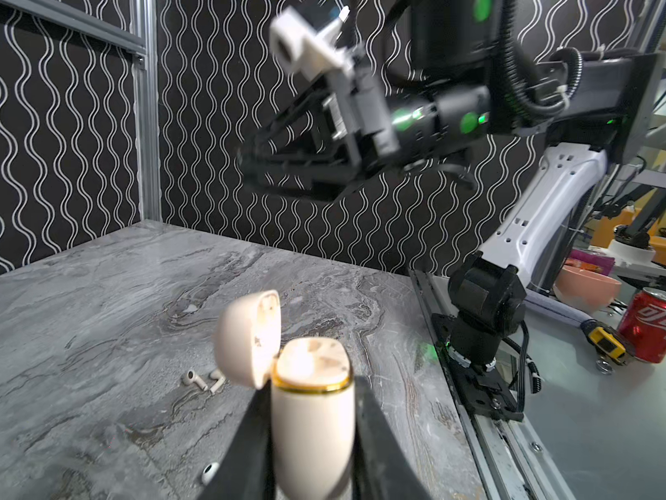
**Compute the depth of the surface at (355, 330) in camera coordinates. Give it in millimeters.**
478

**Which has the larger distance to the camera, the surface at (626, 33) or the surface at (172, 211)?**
surface at (172, 211)

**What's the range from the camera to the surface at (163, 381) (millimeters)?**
322

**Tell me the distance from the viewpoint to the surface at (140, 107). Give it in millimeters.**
663

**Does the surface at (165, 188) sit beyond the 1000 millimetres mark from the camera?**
No.

